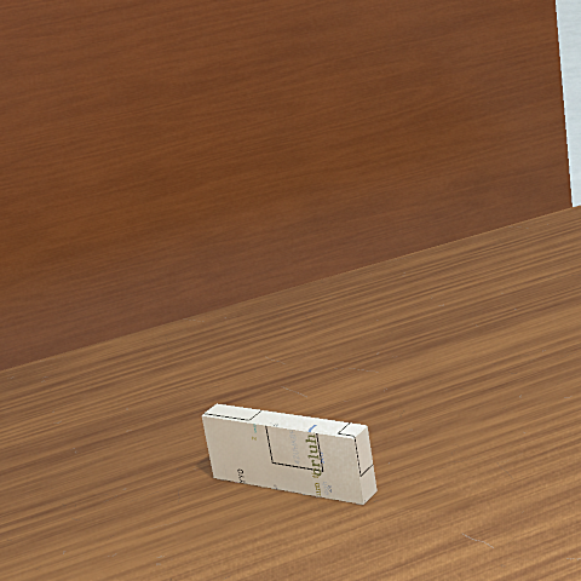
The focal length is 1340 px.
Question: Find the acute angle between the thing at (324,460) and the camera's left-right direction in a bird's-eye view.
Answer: 33°

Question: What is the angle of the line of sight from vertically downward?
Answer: 70°

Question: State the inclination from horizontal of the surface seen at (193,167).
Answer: 90°

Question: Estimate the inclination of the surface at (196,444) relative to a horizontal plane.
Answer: 0°

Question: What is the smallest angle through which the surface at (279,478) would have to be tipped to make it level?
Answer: 90°

